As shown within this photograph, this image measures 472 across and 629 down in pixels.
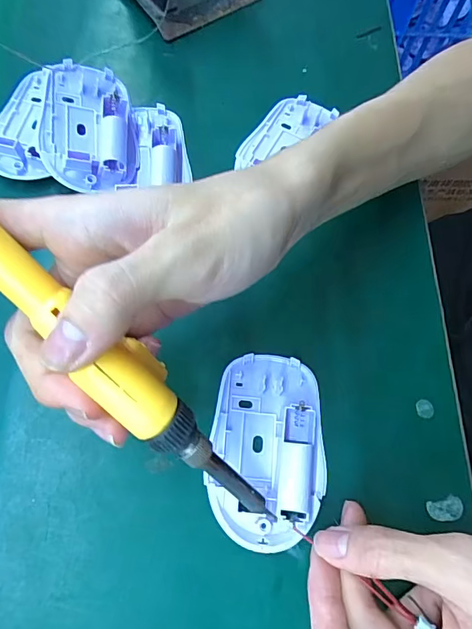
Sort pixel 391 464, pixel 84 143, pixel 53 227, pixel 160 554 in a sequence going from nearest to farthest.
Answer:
pixel 53 227 → pixel 160 554 → pixel 391 464 → pixel 84 143

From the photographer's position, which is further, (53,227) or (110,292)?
(53,227)

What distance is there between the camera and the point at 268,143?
307 millimetres

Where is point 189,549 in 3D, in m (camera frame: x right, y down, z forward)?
(-0.023, 0.115, 0.217)

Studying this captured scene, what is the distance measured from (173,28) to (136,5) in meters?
0.038

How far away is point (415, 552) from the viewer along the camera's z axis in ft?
0.597

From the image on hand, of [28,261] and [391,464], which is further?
[391,464]

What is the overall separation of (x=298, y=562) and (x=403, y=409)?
10.1 centimetres

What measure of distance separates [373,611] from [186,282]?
16.6cm

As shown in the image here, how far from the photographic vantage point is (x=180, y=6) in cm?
32.7

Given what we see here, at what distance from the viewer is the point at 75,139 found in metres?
0.276

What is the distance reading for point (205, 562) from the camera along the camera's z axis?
0.705ft

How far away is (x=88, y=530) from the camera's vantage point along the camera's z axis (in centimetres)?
21.9

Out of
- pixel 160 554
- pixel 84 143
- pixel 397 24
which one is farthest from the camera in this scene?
pixel 397 24

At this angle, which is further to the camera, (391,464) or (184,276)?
(391,464)

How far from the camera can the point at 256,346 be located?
0.844 ft

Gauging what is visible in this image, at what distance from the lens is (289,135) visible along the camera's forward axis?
1.019ft

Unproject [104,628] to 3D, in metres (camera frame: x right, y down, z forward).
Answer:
(-0.062, 0.146, 0.207)

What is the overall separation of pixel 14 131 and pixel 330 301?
0.234 meters

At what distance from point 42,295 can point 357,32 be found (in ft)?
1.091

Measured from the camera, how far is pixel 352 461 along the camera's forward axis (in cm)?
24.4

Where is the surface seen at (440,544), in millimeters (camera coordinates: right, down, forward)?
(83, 93, 181)

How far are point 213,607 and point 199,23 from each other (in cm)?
38.5
